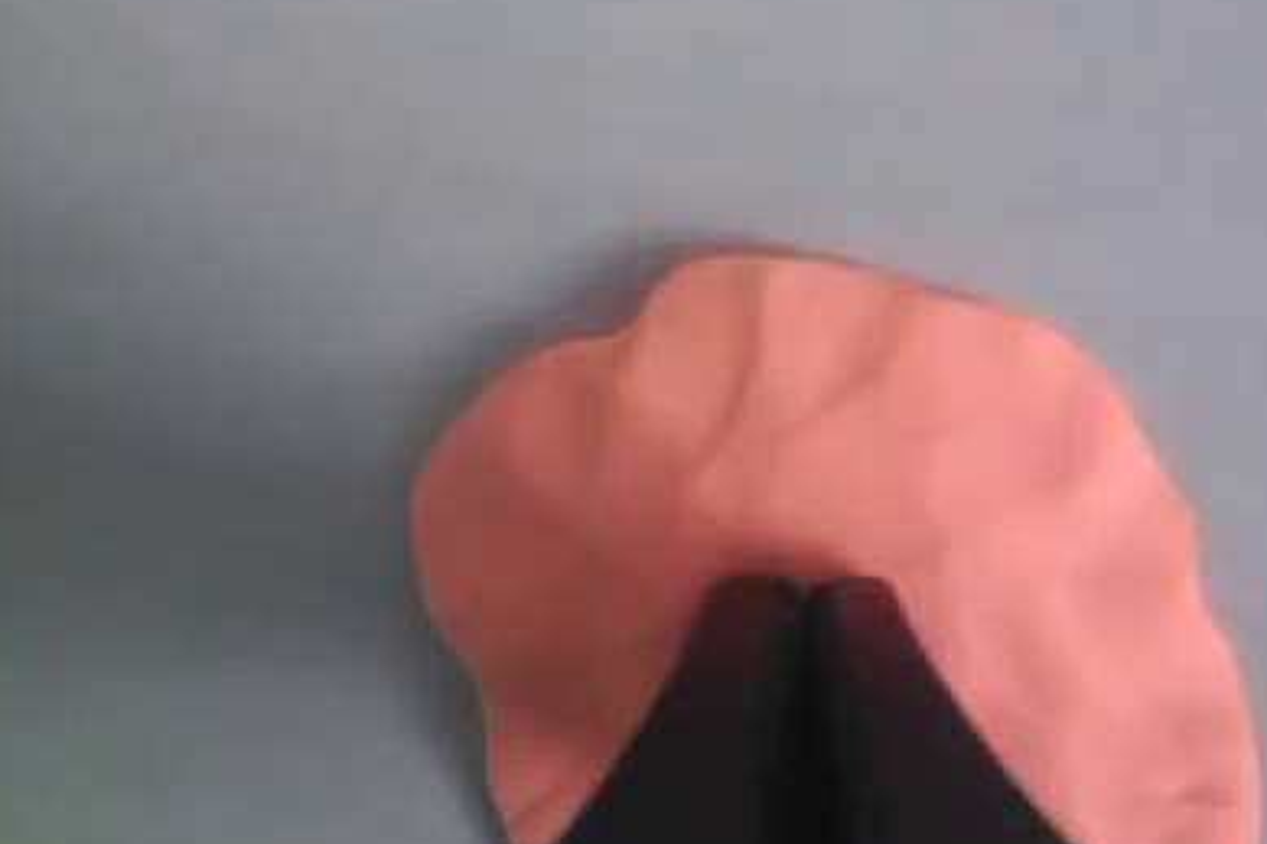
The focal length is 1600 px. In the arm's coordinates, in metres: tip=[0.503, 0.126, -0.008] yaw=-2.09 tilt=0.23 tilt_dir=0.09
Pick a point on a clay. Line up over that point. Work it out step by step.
Clay: pixel (806, 422)
Spot straight below the gripper: (832, 612)
Offset right in the image ≈ -0.002 m
Offset up in the image ≈ 0.020 m
Image right, in the arm's axes = (cos(yaw), sin(yaw)) = (cos(-2.09), sin(-2.09)) = (-0.496, -0.868)
Image up, in the arm's axes = (-sin(yaw), cos(yaw)) = (0.868, -0.496)
Move = offset right * image right + offset up * image up = -0.002 * (-0.496, -0.868) + 0.020 * (0.868, -0.496) = (0.018, -0.008) m
Goal = tip + move = (0.503, 0.126) + (0.018, -0.008) = (0.521, 0.118) m
Length of the move = sqrt(0.018^2 + (-0.008)^2) = 0.01970 m
Lined up before the move (within 0.02 m)? 0.01970 < 0.02, so yes
